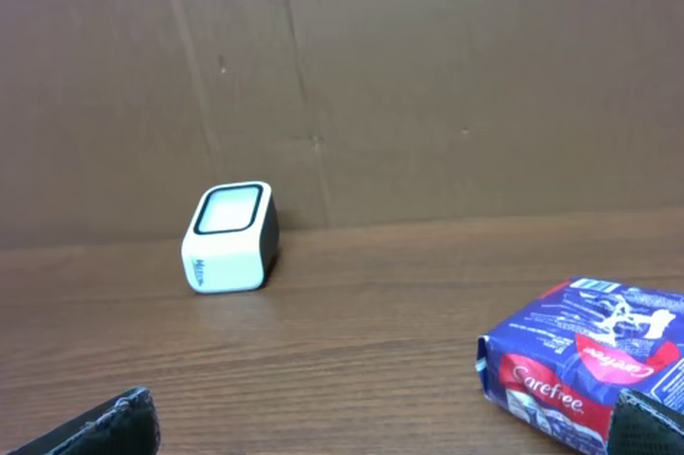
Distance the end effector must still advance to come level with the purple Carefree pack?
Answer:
Approx. 6.3 in.
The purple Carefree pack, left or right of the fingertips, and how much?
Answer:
Right: 5.3 in.
